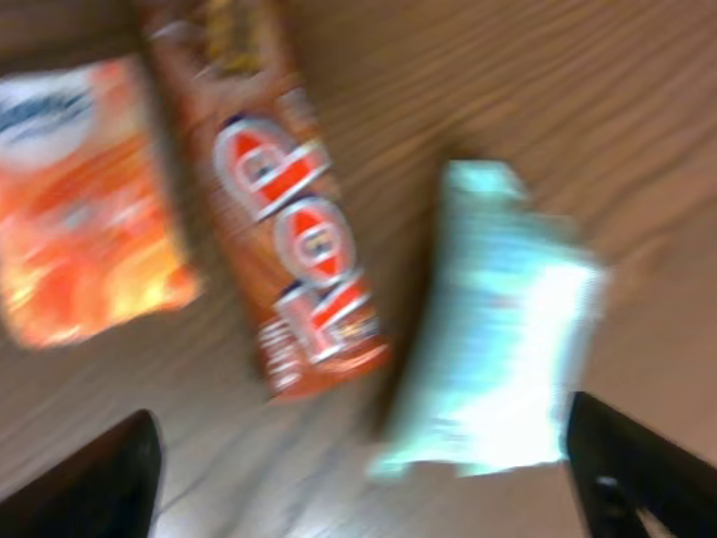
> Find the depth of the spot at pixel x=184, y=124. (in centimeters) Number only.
16.2
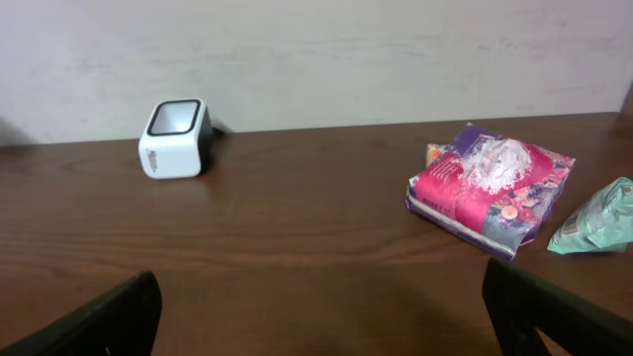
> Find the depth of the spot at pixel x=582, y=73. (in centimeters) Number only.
55.5
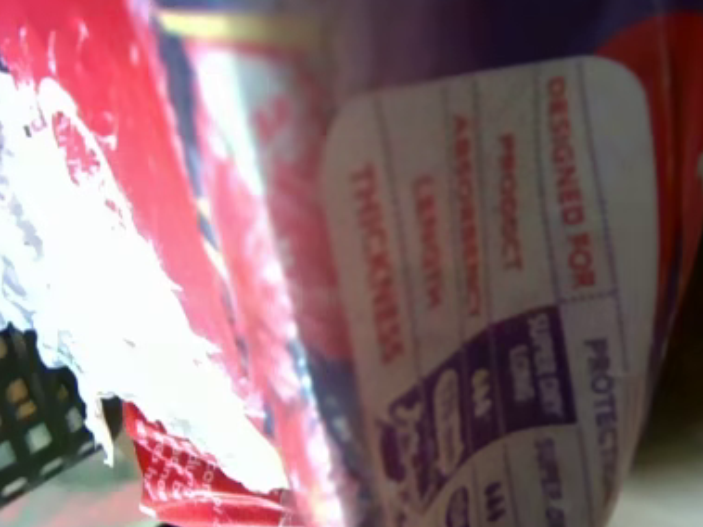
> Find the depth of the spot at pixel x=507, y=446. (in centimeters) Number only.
6.0
